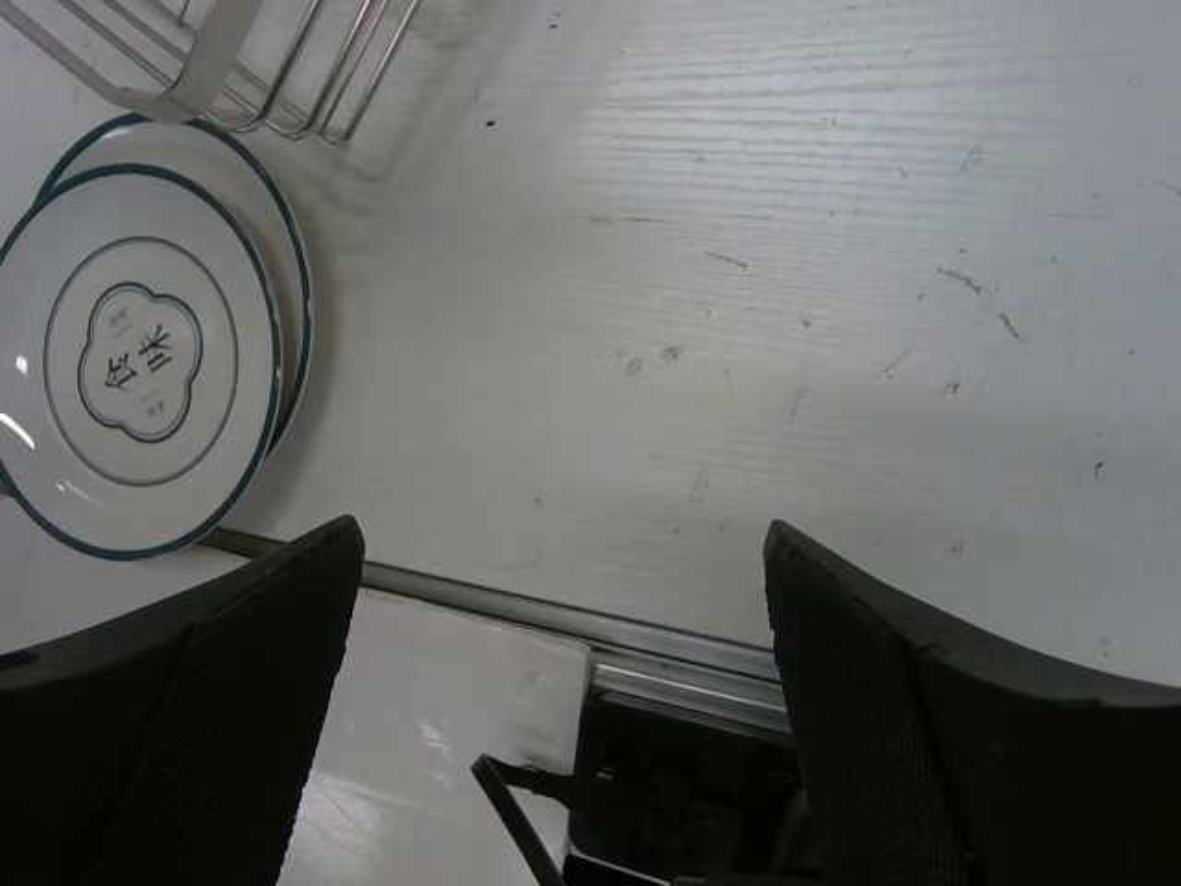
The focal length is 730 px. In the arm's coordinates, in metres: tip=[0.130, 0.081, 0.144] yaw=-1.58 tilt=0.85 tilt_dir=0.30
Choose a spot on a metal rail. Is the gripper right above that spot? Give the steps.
Metal rail: at (554, 619)
Spot straight below the gripper: (690, 469)
Gap right in the image ≈ -0.055 m
Gap up in the image ≈ -0.066 m
Image right, in the arm's axes = (cos(yaw), sin(yaw)) = (cos(-1.58), sin(-1.58)) = (-0.009, -1.000)
Image up, in the arm's axes = (-sin(yaw), cos(yaw)) = (1.000, -0.009)
Move = gap right × image right + gap up × image up = -0.055 × (-0.009, -1.000) + (-0.066) × (1.000, -0.009) = (-0.066, 0.056) m
Goal = tip + move = (0.130, 0.081) + (-0.066, 0.056) = (0.064, 0.137) m
Distance to move = √((-0.066)² + 0.056²) = 0.087 m
Lined up (within 0.02 m)? 0.087 ≥ 0.02, so no
